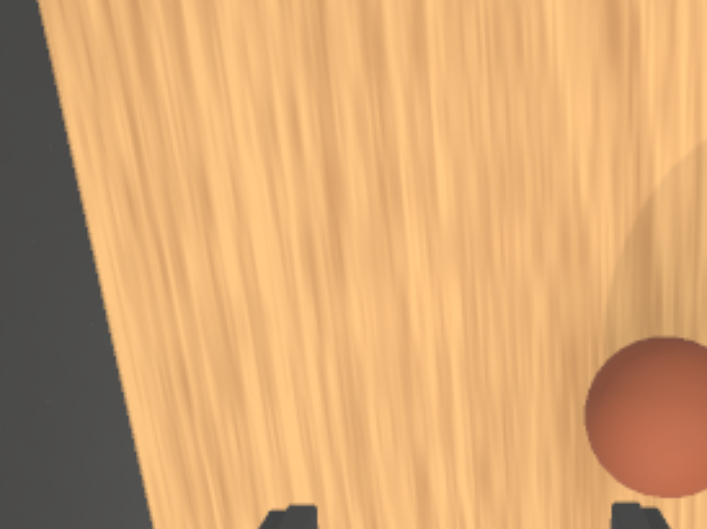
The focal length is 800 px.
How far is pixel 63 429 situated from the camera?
139.5 cm

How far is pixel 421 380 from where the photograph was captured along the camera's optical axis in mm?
305

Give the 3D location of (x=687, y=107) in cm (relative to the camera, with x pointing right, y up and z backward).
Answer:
(11.6, 5.5, -26.7)

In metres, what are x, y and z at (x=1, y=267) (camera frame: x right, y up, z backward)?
(-0.531, -0.011, -1.345)

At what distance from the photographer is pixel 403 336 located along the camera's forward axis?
302mm

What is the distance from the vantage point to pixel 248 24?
0.287 meters

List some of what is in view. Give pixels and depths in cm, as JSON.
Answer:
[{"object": "ball", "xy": [667, 416], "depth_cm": 23.7}]

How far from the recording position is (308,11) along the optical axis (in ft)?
0.927

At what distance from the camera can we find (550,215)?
28.3cm

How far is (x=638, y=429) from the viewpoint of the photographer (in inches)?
9.49

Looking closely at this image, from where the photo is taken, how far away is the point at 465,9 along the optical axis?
0.897 ft
